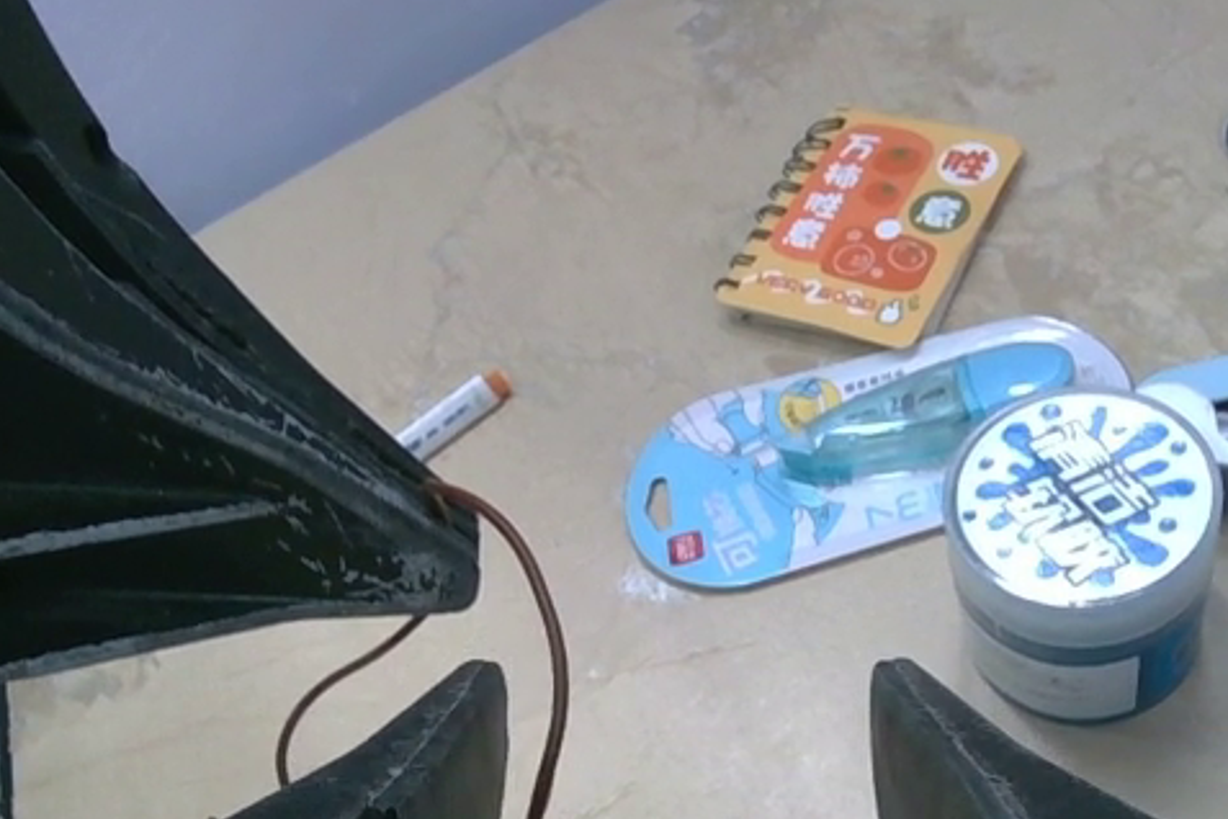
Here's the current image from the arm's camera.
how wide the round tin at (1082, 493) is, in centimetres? 5.9 centimetres, roughly.
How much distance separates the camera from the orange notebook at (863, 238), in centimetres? About 40.8 centimetres from the camera.
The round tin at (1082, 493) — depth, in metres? Somewhere near 0.266 metres.
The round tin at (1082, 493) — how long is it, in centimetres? Roughly 8.8 centimetres at its longest.
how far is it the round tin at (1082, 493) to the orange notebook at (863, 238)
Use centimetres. It comes to 17.8 centimetres.
